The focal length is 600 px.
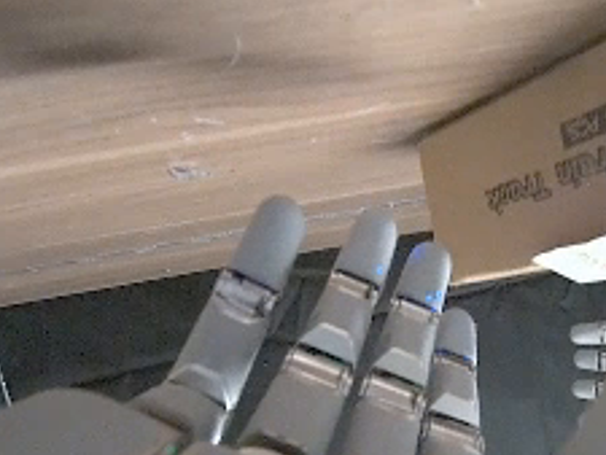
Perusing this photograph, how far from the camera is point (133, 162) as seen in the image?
29.1 centimetres

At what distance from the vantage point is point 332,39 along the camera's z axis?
19.2 centimetres

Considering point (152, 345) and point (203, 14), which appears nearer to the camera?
point (203, 14)

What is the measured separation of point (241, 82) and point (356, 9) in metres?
0.053

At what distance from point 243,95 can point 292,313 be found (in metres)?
0.575

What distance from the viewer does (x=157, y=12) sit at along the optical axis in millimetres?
167

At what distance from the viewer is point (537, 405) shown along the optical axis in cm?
72.2

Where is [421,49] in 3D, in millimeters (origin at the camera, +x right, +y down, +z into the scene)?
(41, -53, 207)

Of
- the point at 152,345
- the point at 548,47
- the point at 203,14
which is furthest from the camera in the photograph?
the point at 152,345

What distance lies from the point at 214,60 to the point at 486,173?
0.123 m

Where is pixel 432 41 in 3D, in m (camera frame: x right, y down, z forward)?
(0.043, -0.054, 0.202)

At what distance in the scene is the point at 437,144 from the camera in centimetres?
28.6

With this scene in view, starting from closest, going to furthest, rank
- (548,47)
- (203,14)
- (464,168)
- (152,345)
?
(203,14) → (548,47) → (464,168) → (152,345)

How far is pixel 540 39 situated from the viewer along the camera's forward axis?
209 millimetres

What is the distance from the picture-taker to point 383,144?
0.317 m

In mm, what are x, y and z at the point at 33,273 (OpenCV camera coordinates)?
(-224, 43, 577)

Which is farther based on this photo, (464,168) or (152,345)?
(152,345)

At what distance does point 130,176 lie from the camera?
313 millimetres

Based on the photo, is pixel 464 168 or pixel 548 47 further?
pixel 464 168

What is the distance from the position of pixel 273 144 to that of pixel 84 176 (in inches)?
3.34

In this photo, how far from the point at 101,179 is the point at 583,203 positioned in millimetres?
217

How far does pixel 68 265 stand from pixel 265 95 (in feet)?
1.275

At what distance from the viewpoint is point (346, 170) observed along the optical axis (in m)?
0.367
